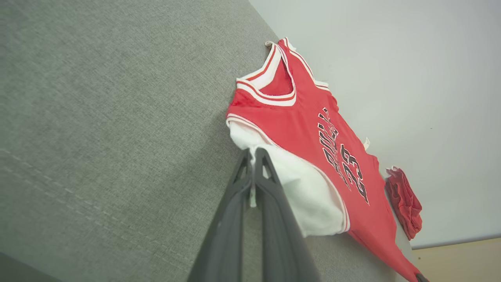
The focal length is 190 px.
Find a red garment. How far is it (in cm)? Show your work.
Location: (406, 204)
Edges: (390, 168), (418, 231)
Apparent size = sqrt((418 - 390)^2 + (231 - 168)^2) = 69 px
Actual size: about 17.6 cm
Distance from the camera = focal length * actual size / apparent size = 190 * 17.6 / 69 = 48.5 cm
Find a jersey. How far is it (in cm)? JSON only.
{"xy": [284, 104], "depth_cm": 25.8}
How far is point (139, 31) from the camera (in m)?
0.157
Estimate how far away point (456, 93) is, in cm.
58.2
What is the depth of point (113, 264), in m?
0.108
